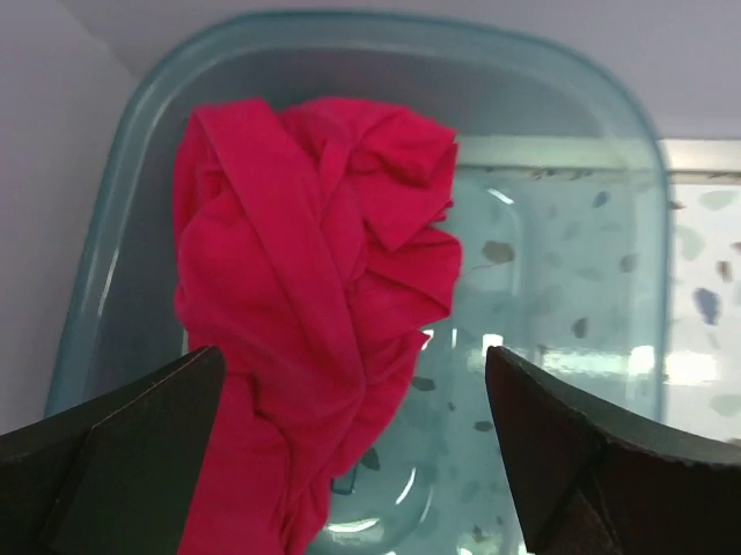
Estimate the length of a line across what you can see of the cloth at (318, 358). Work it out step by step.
Physical span ~ 22.4 cm
Opposite edges: (315, 101), (321, 525)
Apparent span = sqrt((321 - 315)**2 + (525 - 101)**2) = 424 px
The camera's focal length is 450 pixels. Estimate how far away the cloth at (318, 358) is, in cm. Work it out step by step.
Distance = focal length * physical span / apparent span = 450 * 22.4 / 424 = 23.8 cm
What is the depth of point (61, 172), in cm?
20.1
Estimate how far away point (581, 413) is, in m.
0.090
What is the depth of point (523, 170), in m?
0.275
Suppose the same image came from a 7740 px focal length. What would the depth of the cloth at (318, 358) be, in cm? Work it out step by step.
Distance = focal length * physical span / apparent span = 7740 * 22.4 / 424 = 408.9 cm
